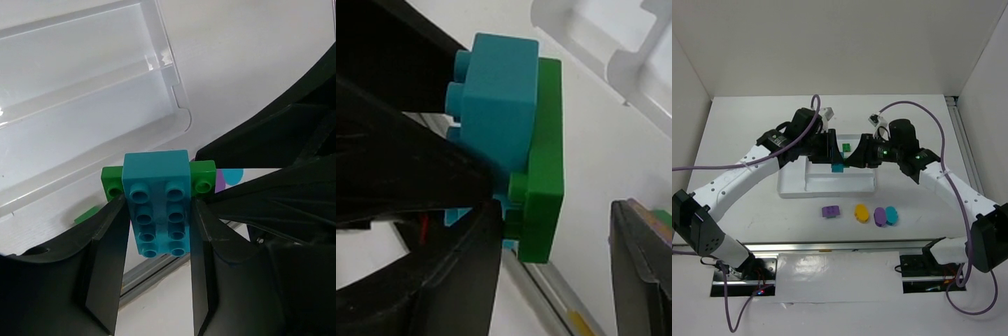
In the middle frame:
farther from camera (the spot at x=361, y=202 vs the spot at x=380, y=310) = The spot at x=361, y=202.
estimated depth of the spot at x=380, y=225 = 0.698 meters.
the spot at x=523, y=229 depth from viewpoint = 0.141 meters.
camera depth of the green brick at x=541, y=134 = 0.144 meters.
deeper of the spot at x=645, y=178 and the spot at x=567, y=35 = The spot at x=567, y=35.
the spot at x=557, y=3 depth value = 0.424 meters.
